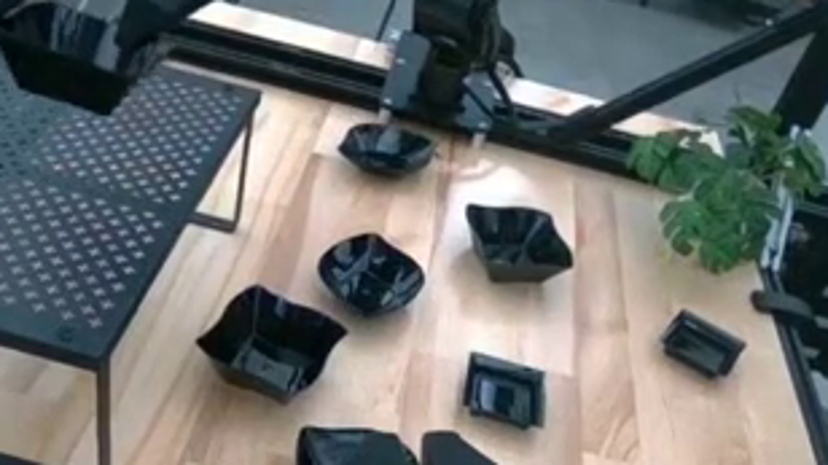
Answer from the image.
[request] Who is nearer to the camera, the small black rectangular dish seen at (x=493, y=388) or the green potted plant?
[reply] the small black rectangular dish
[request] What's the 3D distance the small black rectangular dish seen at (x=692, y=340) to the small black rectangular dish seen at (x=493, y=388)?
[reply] 0.210m
